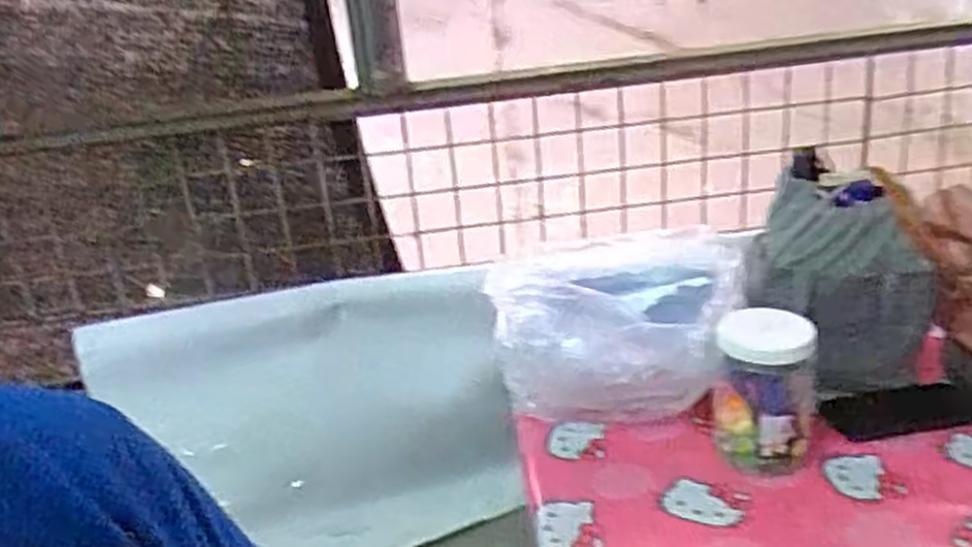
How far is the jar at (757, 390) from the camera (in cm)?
88.4
